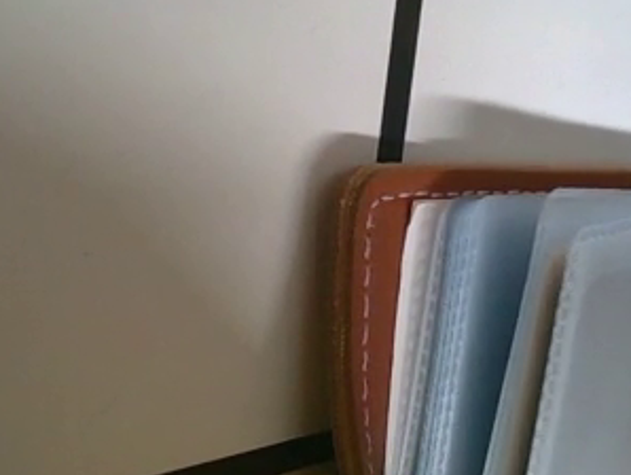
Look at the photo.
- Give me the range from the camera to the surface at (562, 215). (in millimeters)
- That's 99 millimetres.
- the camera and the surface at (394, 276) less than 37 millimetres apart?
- nope
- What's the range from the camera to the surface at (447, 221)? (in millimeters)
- Around 91 millimetres.
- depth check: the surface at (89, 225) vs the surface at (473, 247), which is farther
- Farther: the surface at (473, 247)
